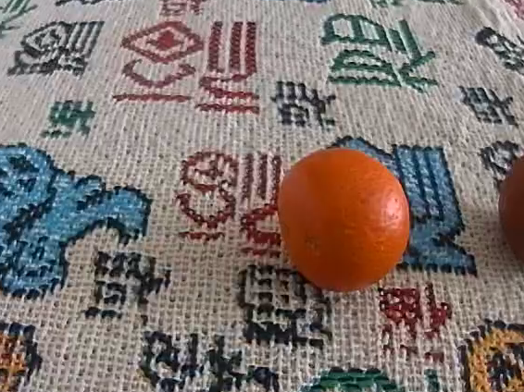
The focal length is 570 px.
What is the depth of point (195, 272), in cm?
14.2
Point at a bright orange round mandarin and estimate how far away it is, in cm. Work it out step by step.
Pixel: (342, 209)
Endpoints: (333, 149), (356, 289)
Span in pixels = √((356 - 333)² + (289 - 149)²) = 142 px
Real span ≈ 3.2 cm
Distance from the camera = focal length × real span / span in pixels = 570 × 3.2 / 142 = 12.8 cm
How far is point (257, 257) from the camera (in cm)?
14.4
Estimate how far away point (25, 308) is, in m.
0.135
